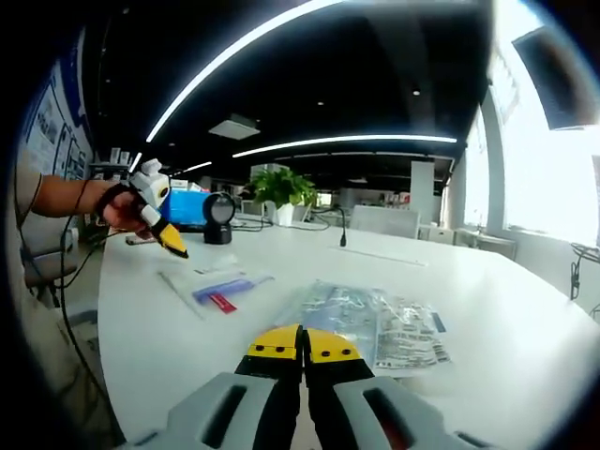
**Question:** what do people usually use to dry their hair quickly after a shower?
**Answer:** a hair dryer

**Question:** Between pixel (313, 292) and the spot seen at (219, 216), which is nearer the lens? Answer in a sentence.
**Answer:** I'd say pixel (313, 292).

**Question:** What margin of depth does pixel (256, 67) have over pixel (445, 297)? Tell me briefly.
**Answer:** About 1.75 m.

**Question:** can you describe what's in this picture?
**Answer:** a gripper with yellow tips hovers over a white table with some plastic packets on it, while a person at the left holds another yellow-tipped gripper, with a leafy potted plant further back in an office-like room.

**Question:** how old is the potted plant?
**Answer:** can't tell from the photo

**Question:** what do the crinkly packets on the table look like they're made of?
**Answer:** they look like they're made of thin, see-through plastic.

